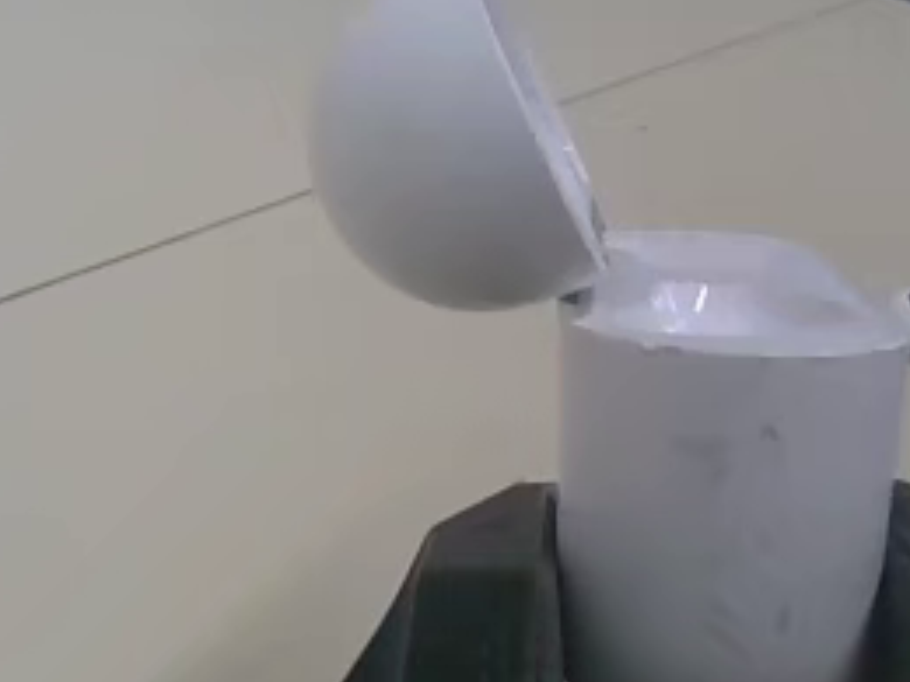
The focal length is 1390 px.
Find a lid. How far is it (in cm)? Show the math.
Pixel: (446, 169)
Edges: (362, 12), (518, 302)
Size in pixels = sqrt((518 - 362)^2 + (302 - 12)^2) = 329 px
Physical size ≈ 1.8 cm
Distance = focal length * physical size / size in pixels = 1390 * 1.8 / 329 = 7.6 cm
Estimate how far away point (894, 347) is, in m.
0.08
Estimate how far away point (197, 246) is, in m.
0.29
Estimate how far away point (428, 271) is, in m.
0.08
